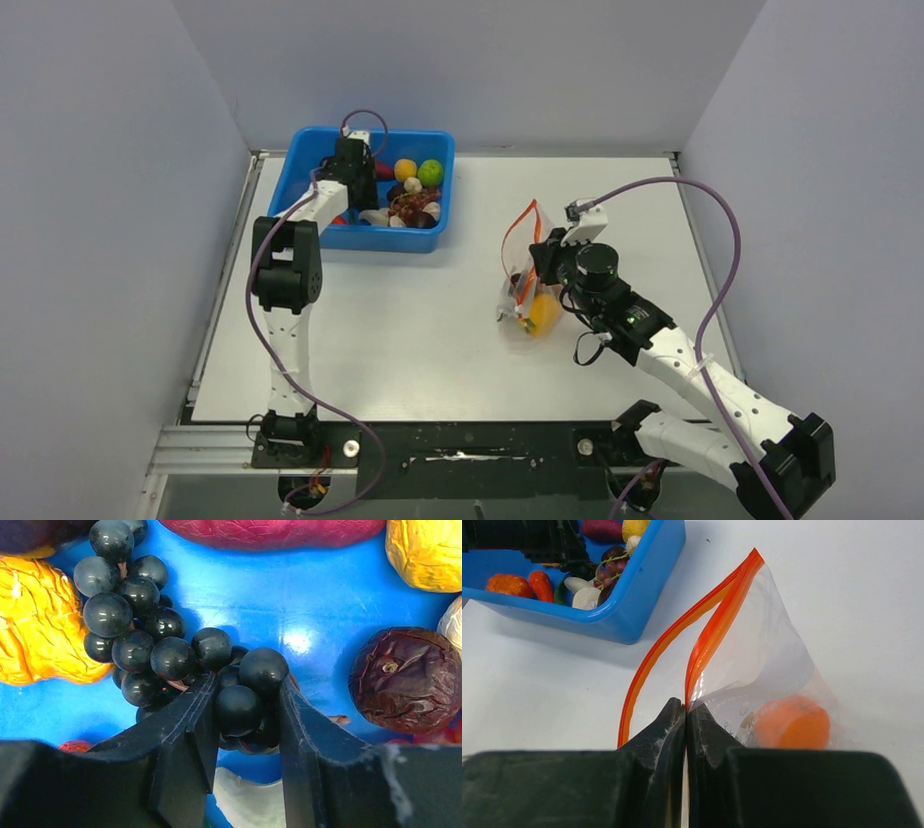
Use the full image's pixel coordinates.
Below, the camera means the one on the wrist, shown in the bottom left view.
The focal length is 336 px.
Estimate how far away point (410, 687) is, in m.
0.138
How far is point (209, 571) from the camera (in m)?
0.176
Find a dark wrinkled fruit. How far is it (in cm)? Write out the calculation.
Pixel: (406, 678)
Endpoints: (395, 730), (420, 628)
Size in the image = sqrt((420 - 395)**2 + (730 - 628)**2) = 105 px
True size ~ 4.6 cm
Depth = focal length * true size / size in the image = 336 * 4.6 / 105 = 14.7 cm
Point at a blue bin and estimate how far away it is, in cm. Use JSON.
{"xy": [314, 605], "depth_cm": 17.7}
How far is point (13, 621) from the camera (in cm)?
15.6
